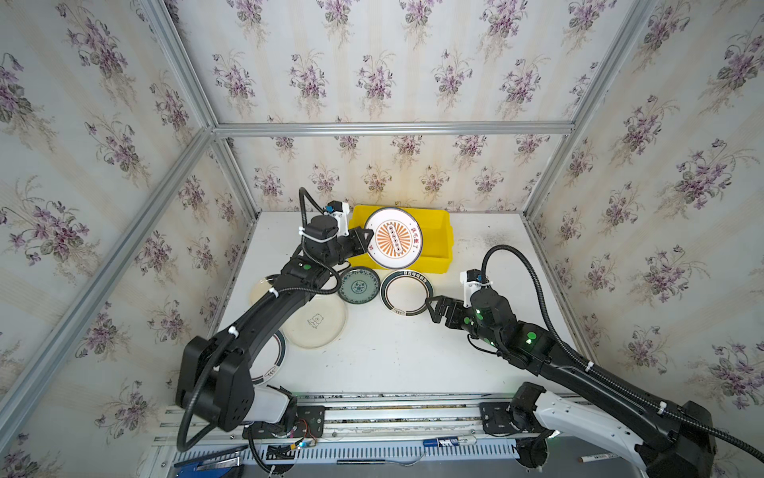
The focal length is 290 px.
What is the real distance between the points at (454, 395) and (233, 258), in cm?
91.4
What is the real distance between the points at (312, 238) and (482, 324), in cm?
38.8
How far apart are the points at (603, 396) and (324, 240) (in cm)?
55.3
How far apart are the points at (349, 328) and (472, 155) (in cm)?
77.6
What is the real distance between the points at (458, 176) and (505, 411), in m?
0.818
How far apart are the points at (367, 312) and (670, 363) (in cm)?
78.3
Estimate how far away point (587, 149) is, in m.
0.967
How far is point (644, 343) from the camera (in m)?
0.759
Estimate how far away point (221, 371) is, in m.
0.401
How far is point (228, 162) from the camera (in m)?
1.041
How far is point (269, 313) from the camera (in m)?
0.486
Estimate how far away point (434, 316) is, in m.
0.679
